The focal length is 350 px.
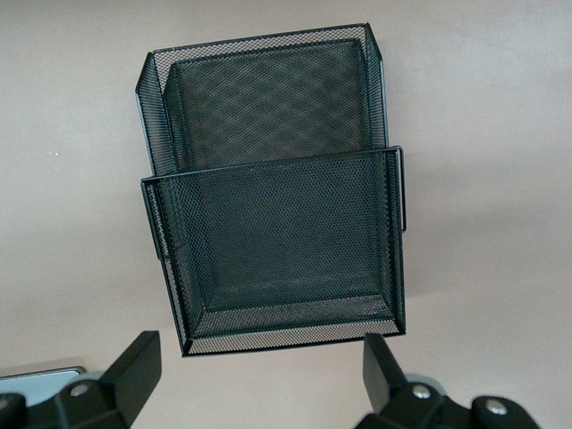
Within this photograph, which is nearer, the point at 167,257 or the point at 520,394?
the point at 167,257

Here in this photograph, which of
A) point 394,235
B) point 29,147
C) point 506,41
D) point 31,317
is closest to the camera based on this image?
point 394,235

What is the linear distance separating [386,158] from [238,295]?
292 mm

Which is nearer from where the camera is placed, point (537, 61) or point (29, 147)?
point (537, 61)

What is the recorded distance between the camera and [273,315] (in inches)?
17.30

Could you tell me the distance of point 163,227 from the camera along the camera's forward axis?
1.206ft

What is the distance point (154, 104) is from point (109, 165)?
0.159 meters

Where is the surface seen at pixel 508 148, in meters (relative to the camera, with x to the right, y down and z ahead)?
(0.302, -0.092, 0.469)

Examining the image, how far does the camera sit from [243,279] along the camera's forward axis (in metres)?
0.512

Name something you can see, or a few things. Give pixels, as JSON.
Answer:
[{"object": "black two-tier mesh basket", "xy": [276, 224]}]

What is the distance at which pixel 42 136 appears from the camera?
0.474 m

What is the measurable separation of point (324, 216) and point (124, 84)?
32.4 cm

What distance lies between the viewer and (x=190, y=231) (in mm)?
447

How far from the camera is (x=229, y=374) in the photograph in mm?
559

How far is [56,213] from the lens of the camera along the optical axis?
0.499m

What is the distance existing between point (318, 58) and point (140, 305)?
17.43 inches

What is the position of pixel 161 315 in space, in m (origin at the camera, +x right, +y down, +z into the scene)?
(-0.198, 0.156, 0.536)

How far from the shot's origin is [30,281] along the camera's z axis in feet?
1.724
